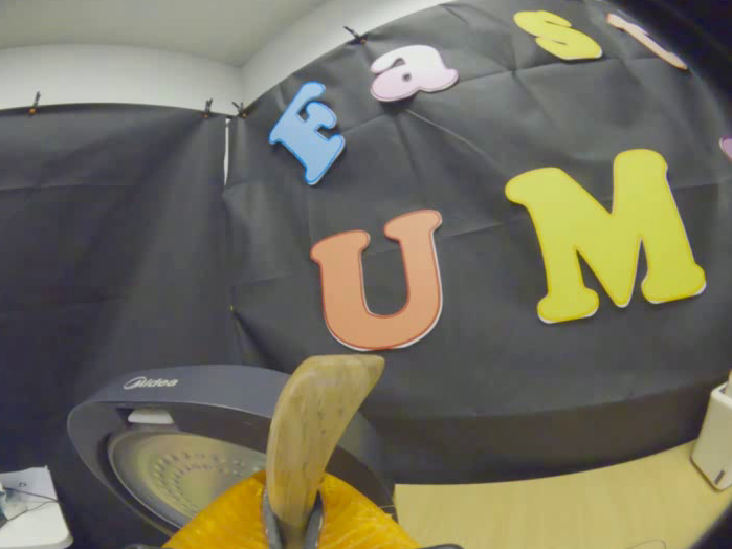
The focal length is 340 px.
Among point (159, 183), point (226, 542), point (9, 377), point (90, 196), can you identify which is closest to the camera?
point (226, 542)

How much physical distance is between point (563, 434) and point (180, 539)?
2.164 feet

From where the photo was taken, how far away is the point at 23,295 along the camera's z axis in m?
0.526

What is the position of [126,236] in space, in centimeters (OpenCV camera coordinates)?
(-61.0, -14.9, 74.6)

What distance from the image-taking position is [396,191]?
2.434 ft

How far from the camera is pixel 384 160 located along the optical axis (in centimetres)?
76.7

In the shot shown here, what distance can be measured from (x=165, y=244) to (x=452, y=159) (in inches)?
29.65

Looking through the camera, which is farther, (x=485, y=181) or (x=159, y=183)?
(x=159, y=183)

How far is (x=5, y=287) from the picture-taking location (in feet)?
1.602

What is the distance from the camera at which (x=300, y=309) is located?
2.699 ft

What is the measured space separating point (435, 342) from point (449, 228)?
0.822ft

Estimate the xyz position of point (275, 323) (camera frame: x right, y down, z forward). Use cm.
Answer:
(-22.5, 13.5, 83.8)

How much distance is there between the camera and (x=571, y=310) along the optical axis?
52.7cm

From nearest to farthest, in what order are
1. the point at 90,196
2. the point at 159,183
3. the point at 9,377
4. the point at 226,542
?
the point at 226,542
the point at 9,377
the point at 90,196
the point at 159,183

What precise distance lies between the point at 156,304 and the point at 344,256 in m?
0.495

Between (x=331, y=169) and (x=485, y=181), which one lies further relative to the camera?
(x=331, y=169)

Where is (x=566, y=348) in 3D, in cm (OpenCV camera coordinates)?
(36.1, 12.0, 52.5)

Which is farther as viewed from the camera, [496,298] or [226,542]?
[496,298]

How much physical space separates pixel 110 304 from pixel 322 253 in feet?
1.842

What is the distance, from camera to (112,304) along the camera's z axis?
701 mm

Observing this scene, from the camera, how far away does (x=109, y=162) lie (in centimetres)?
73.4

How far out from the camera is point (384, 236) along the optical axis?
29.05 inches
